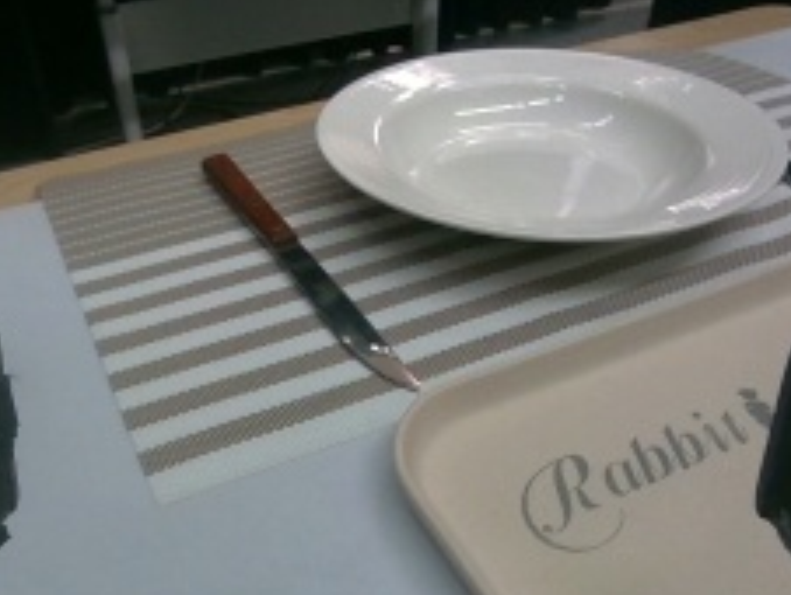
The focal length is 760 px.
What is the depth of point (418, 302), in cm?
31.2
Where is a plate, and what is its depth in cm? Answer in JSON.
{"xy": [530, 145], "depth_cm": 40.8}
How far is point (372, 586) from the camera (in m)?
0.21
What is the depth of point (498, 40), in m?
2.48
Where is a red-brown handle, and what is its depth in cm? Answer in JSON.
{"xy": [218, 169], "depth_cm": 40.0}
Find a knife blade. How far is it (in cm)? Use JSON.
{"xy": [358, 337], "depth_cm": 29.5}
